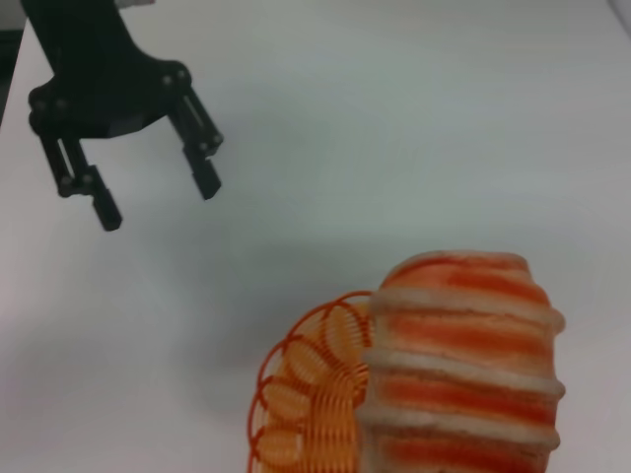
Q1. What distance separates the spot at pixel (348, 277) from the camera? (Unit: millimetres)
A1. 436 millimetres.

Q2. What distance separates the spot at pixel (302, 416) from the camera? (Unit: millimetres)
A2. 364 millimetres.

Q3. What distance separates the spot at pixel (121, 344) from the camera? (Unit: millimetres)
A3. 410 millimetres.

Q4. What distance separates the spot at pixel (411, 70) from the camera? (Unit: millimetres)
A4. 564 millimetres.

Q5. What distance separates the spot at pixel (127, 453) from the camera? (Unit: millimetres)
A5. 368 millimetres.

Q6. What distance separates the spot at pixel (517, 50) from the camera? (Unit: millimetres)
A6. 577 millimetres.

